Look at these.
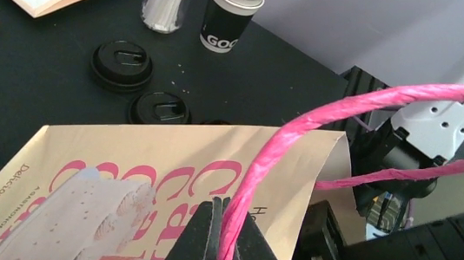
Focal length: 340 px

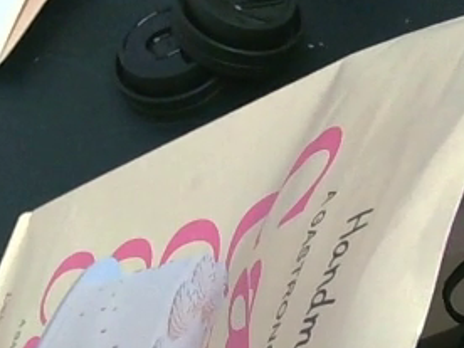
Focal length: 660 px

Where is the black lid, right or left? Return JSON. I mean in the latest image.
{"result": "left"}
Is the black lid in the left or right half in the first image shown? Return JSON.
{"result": "left"}
